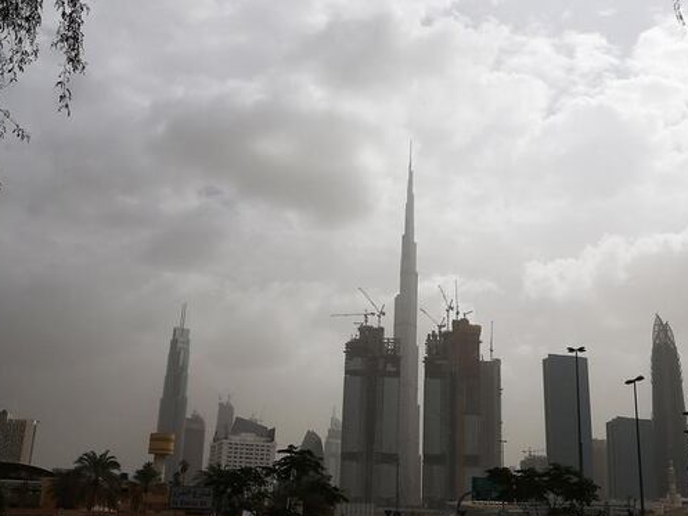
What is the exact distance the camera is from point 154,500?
6456 centimetres

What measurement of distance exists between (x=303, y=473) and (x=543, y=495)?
16047 mm

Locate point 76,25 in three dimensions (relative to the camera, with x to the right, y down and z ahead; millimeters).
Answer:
(-3498, -3069, 10303)

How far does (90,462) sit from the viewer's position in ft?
212

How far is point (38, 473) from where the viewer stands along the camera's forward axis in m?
61.1

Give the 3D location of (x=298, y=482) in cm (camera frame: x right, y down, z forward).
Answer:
(-115, 584, 1981)

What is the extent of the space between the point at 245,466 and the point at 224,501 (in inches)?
1200

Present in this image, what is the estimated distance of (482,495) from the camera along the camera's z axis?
227 feet

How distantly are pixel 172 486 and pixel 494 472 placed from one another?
116 feet

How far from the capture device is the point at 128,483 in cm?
7219

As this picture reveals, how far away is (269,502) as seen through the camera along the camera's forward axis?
20.2 m

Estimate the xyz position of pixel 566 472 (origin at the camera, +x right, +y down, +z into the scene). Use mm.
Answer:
(9558, 9188, 31614)

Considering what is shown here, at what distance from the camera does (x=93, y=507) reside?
213 ft

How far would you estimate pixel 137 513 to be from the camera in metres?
53.4

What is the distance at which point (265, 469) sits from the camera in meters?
20.5
